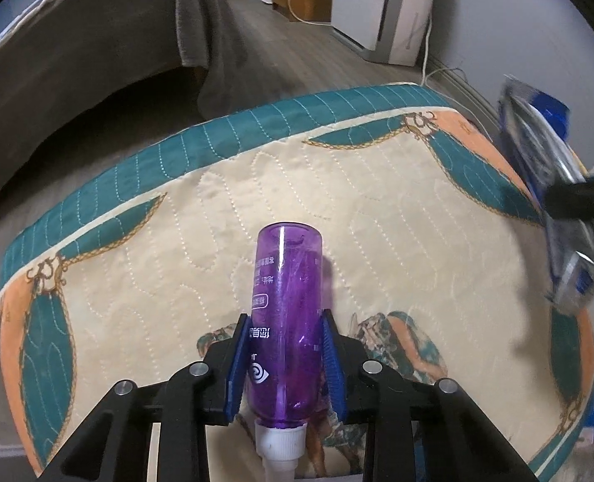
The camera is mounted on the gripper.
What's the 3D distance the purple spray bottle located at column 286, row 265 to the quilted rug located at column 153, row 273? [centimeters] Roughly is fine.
8
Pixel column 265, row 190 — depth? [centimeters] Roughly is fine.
15
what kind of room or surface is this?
Indoor room, quilted mat over a grey floor
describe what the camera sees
A black two-finger gripper with blue pads is around a see-through purple bottle with a white cap, above a cream, teal and orange quilted mat, with a shiny silver and blue packet at the right edge.
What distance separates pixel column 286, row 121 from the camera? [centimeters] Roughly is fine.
17
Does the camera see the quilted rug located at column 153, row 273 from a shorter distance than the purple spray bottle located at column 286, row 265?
nope
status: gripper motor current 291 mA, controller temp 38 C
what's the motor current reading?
291 mA
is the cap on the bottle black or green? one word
White
